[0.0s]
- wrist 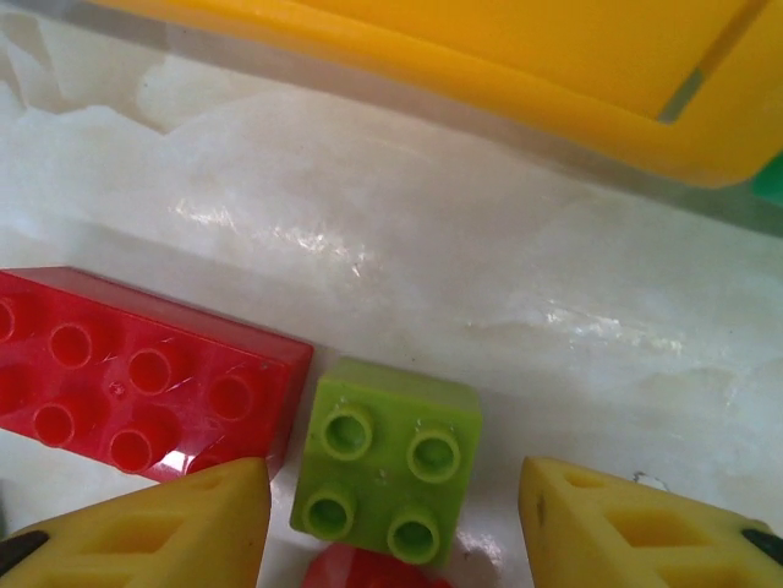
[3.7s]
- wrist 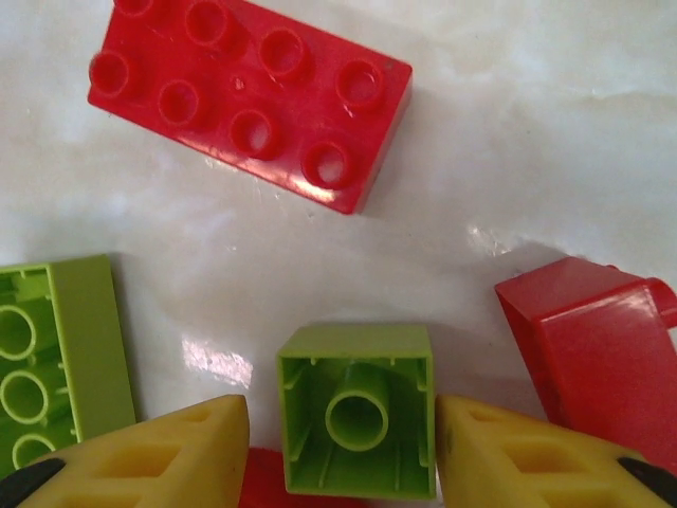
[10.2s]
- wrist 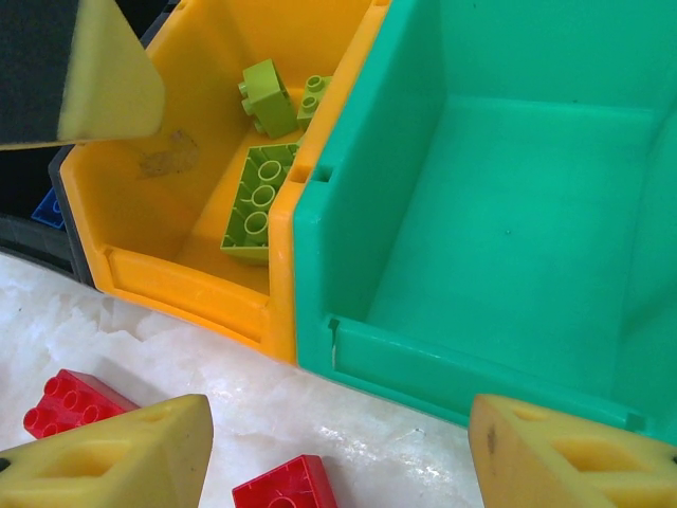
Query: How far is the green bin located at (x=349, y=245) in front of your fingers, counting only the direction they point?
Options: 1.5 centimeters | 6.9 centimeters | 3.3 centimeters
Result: 6.9 centimeters
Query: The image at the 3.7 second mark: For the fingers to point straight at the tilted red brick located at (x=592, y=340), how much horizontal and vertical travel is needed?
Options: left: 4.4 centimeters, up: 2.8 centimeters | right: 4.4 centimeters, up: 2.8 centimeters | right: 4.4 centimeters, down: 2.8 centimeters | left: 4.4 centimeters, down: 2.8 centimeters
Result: right: 4.4 centimeters, up: 2.8 centimeters
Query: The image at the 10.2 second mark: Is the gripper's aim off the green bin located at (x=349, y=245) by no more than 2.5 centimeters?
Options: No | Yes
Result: Yes
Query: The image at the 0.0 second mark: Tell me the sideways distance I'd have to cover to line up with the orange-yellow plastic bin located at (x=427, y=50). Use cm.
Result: right: 0.5 centimeters
